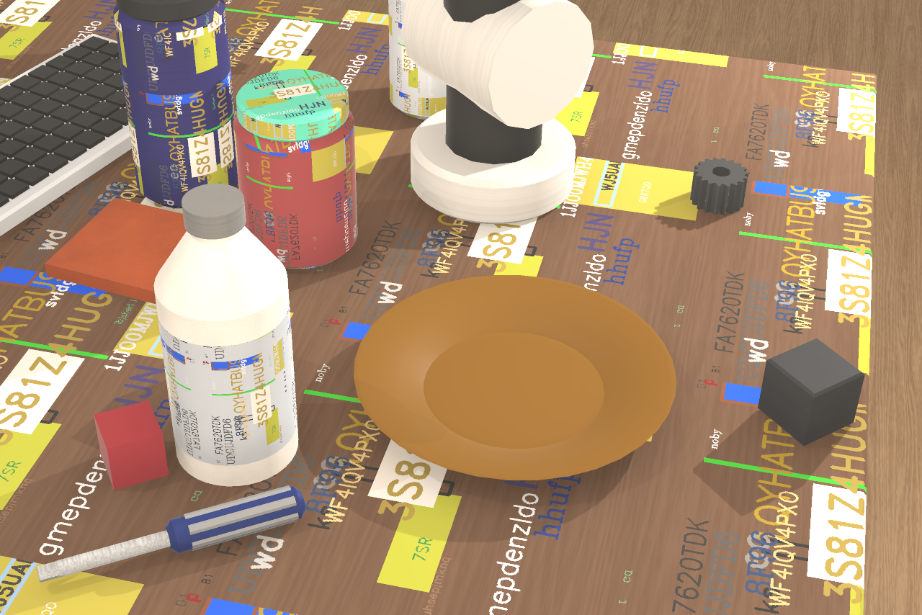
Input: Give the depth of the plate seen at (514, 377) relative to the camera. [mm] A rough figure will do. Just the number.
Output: 848
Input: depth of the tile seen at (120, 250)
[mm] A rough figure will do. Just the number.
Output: 934
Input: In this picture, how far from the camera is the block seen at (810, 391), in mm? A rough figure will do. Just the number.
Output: 790
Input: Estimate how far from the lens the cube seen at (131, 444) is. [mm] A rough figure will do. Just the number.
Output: 761
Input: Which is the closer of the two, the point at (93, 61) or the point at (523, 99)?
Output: point at (523, 99)
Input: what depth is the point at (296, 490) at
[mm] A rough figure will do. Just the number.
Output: 751
